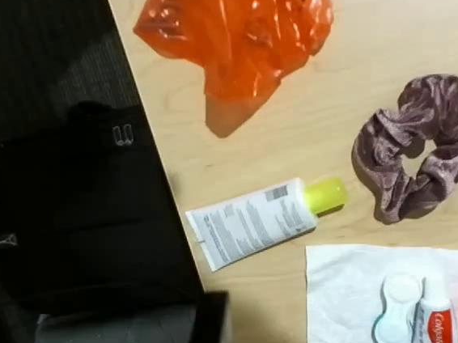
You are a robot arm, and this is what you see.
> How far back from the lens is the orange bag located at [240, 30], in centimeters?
Around 40 cm.
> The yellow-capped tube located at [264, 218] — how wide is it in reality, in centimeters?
Around 4 cm.
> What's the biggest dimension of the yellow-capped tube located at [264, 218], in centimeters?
Around 13 cm.
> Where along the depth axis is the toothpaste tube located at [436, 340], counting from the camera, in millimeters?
Around 478 mm.
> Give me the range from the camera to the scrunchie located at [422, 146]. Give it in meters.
Around 0.45 m.
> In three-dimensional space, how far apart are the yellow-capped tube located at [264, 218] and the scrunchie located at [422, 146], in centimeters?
Around 13 cm.
